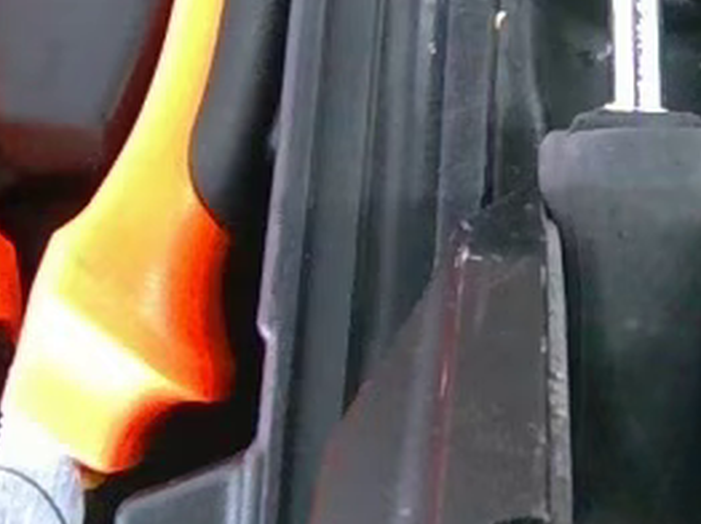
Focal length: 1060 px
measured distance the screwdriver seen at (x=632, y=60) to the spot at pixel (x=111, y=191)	2 inches
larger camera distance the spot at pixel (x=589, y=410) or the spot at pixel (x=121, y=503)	The spot at pixel (x=121, y=503)
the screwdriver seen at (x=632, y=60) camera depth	4 inches
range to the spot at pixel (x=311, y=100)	4 inches
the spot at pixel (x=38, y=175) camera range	5 inches
